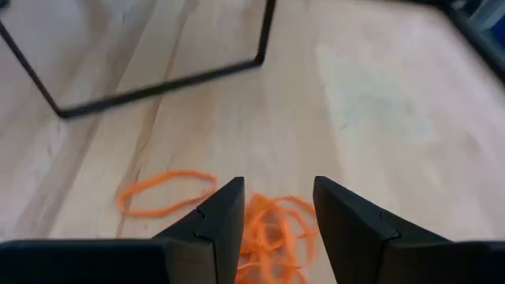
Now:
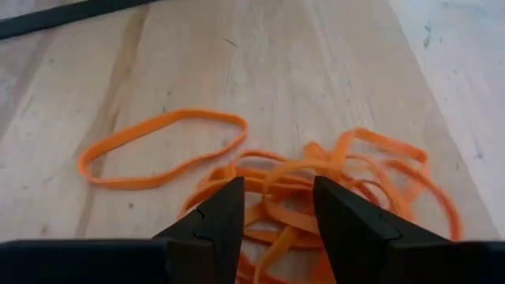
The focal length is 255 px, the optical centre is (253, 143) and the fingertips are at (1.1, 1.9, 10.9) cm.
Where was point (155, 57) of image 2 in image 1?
[163, 134]
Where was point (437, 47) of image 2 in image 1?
[352, 129]
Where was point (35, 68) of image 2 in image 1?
[91, 138]
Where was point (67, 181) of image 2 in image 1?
[109, 212]
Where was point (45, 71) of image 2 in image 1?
[97, 140]
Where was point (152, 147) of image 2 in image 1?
[159, 193]
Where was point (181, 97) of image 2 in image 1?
[178, 162]
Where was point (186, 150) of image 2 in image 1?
[179, 196]
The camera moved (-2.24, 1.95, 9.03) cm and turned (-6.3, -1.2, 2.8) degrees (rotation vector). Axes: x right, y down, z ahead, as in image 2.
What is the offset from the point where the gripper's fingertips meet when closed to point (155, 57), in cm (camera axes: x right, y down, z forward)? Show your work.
Match in image 1: (163, 134)
Lens distortion: small
Corrected for the turn = (163, 134) rotated by (6.3, 1.2, -2.8) degrees = (167, 110)
Disparity in y = 110 - 57 = 53 px
Pixels from centre = 110 - 143 = -33 px
Depth = (focal length * move down - pixels from centre * move ahead) / disparity = (255 * 1.95 - (-33) * 9.03) / 53 = (497.25 - (-297.99)) / 53 = 795.24 / 53 = 15.0 cm
Right of the camera = (x - centre x) * depth / focal length = (155 - 253) * 15.0 / 255 = -5.8 cm
Down from the camera = (y - centre y) * depth / focal length = (57 - 143) * 15.0 / 255 = -5.1 cm
Offset = (right, down, depth) - fingertips = (-5.8, -5.1, 15.0) - (1.1, 1.9, 10.9) = (-6.9, -7.0, 4.1) cm
If I closed now, would that point be between the fingertips? no
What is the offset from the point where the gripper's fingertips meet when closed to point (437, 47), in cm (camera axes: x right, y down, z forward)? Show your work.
Match in image 1: (352, 129)
Lens distortion: small
Corrected for the turn = (352, 129) rotated by (6.3, 1.2, -2.8) degrees = (358, 95)
Disparity in x = 358 - 437 = -79 px
Pixels from centre = 358 - 253 = 105 px
Depth = (focal length * move right - pixels from centre * move ahead) / disparity = (255 * (-2.24) - 105 * 9.03) / (-79) = (-571.2 - 948.15) / (-79) = -1519.35 / (-79) = 19.2 cm
Right of the camera ~ 14.1 cm
Down from the camera ~ -7.3 cm
Offset = (right, down, depth) - fingertips = (14.1, -7.3, 19.2) - (1.1, 1.9, 10.9) = (13.0, -9.2, 8.3) cm
If I closed now, would that point be between the fingertips? no
